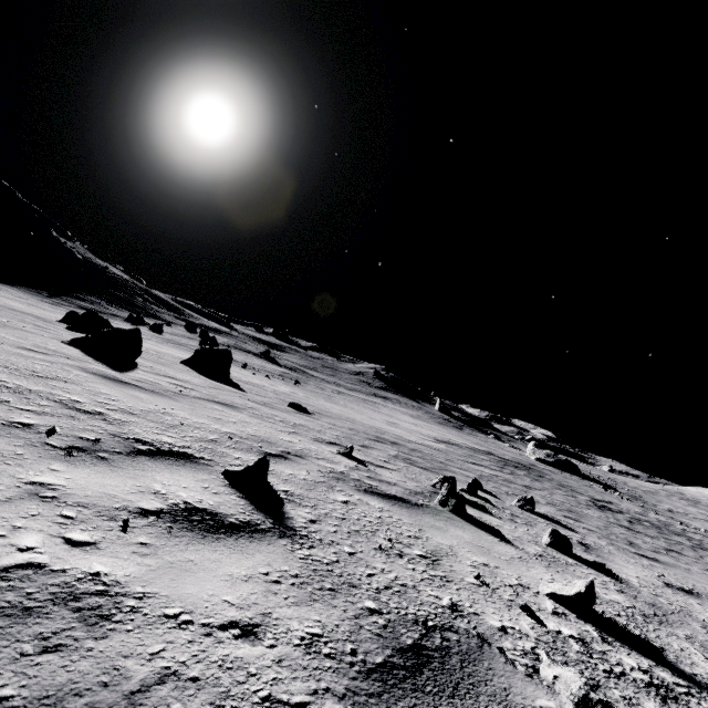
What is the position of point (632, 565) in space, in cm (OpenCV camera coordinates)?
(386, 294, 491)

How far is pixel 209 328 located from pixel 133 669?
6168 centimetres

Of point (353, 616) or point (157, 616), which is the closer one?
point (157, 616)

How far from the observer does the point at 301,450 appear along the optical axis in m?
4.63

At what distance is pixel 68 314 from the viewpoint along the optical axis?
15.8 m

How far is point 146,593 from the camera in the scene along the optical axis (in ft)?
3.82

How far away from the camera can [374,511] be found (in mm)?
3039

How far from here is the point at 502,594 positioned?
86.6 inches

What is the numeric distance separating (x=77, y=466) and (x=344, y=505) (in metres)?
1.85

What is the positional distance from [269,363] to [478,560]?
4408cm

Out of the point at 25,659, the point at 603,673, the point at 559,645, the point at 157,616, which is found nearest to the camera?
the point at 25,659

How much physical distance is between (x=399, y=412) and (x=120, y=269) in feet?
206

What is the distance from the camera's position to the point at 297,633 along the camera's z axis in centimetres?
122

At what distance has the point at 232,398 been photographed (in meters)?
7.98

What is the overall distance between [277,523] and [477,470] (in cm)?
1226

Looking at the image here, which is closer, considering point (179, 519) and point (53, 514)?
point (53, 514)

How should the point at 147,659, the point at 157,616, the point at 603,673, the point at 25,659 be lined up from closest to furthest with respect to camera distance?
1. the point at 25,659
2. the point at 147,659
3. the point at 157,616
4. the point at 603,673

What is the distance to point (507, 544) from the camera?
11.5 feet

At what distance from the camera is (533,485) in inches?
620

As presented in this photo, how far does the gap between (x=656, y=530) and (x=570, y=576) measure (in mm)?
17723

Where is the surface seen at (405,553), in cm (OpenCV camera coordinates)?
(34, 131, 232)

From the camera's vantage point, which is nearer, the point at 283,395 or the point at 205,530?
the point at 205,530

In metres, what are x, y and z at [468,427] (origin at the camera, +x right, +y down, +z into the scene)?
(22.56, 14.49, 69.75)
